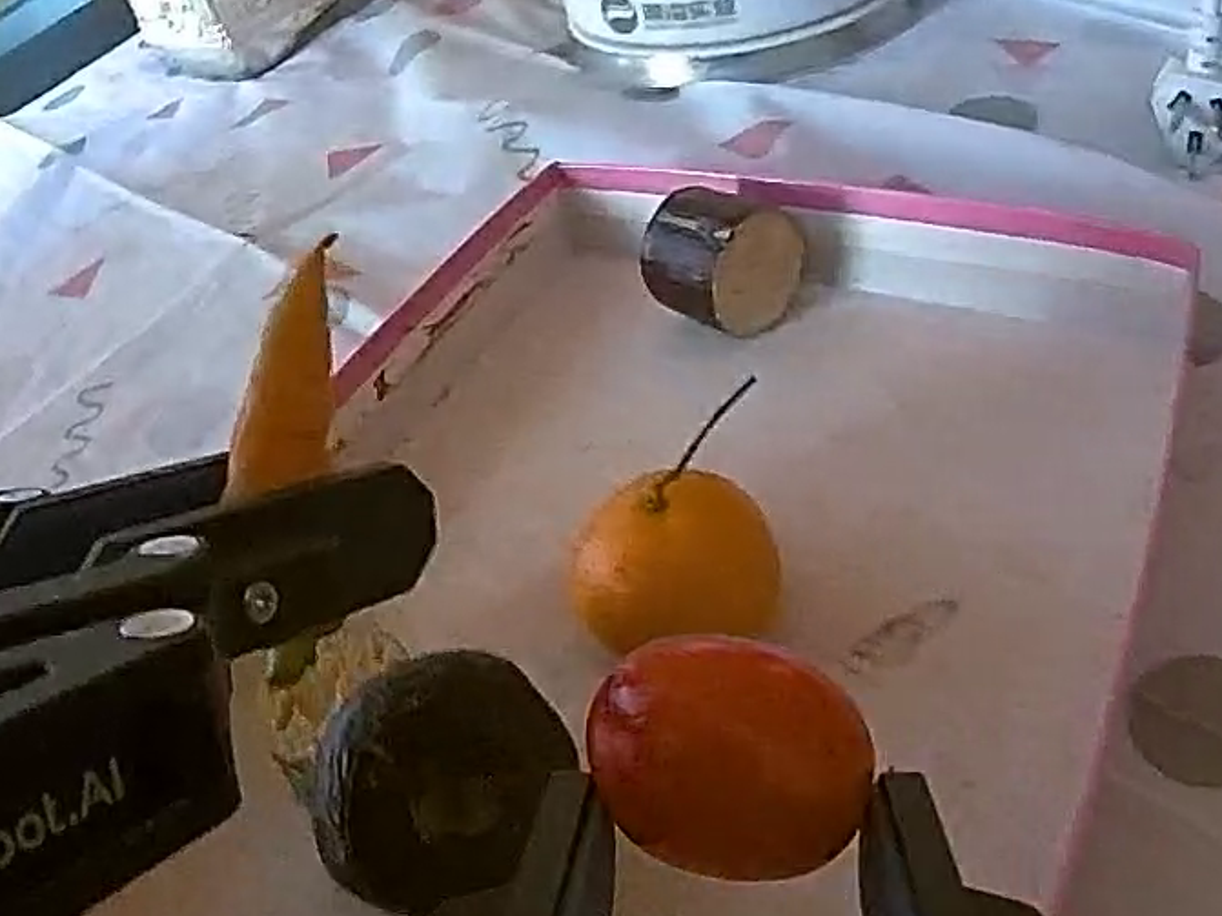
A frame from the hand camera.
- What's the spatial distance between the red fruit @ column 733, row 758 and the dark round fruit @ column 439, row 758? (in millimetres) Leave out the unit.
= 85
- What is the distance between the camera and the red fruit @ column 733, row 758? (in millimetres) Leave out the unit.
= 111
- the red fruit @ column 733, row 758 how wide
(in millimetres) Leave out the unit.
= 30
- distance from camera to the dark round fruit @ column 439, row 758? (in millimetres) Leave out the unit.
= 179
